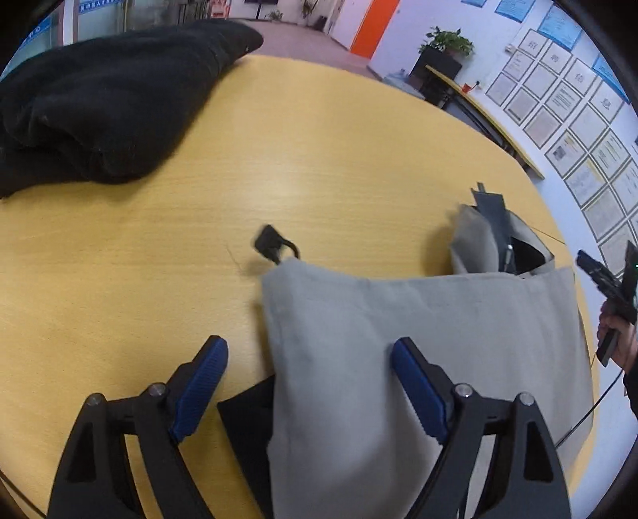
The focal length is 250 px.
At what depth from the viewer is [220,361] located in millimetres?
102

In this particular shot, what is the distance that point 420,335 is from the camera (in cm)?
13.4

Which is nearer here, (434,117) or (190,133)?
(190,133)

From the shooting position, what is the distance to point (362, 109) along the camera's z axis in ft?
1.003

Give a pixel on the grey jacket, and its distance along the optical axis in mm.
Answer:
[431,343], 133 mm

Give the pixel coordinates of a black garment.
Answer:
[100,104]

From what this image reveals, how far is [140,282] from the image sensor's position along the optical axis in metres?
0.124

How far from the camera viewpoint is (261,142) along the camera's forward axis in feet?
0.671

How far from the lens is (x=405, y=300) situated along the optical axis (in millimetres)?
143

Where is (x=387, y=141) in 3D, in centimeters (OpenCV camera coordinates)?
(10.1, -16.9, 27.6)

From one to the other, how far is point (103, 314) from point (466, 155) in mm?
566

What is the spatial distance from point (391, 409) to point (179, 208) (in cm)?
18.2

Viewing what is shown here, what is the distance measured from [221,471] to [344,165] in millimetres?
262

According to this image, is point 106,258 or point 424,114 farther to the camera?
point 424,114

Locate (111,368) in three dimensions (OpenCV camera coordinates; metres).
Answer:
(-0.115, 0.056, 0.097)

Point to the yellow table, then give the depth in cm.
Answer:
(279, 160), 20.0 cm

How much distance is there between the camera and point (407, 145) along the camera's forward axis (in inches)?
11.44

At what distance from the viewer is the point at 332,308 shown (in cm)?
12.6

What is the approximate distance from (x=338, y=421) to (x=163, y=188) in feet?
0.625

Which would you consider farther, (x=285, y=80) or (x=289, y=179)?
(x=285, y=80)
